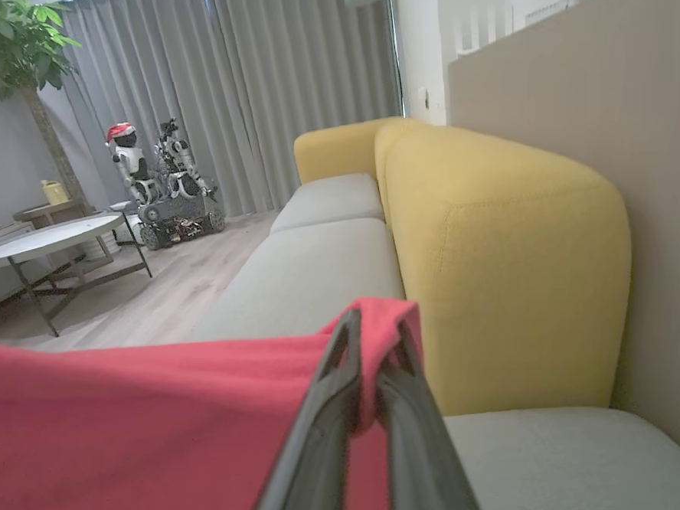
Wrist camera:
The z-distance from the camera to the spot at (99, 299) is 93.3 in.
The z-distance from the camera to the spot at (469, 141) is 31.6 in.
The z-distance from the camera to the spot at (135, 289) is 95.8 in.
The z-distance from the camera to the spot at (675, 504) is 13.4 in.
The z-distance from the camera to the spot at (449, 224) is 20.5 in.
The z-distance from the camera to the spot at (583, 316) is 20.2 in.
